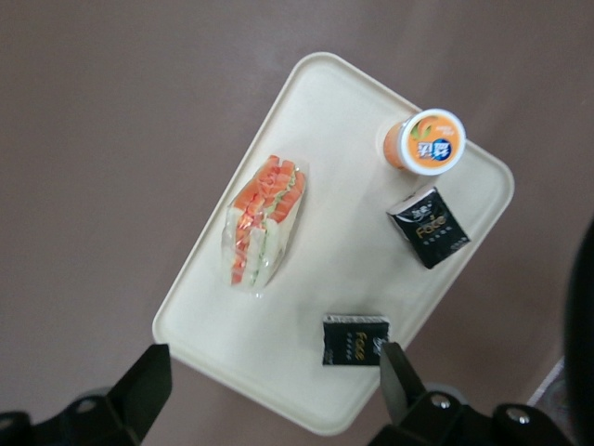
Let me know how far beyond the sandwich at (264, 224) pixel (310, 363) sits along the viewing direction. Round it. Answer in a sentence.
Pixel (310, 363) is 5 in farther back.
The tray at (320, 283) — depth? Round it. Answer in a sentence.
It's about 16 in away.
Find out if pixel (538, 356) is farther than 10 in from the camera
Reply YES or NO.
YES
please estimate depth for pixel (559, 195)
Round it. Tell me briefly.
Estimated at 15 in.
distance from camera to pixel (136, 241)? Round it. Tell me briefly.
16 in or so.
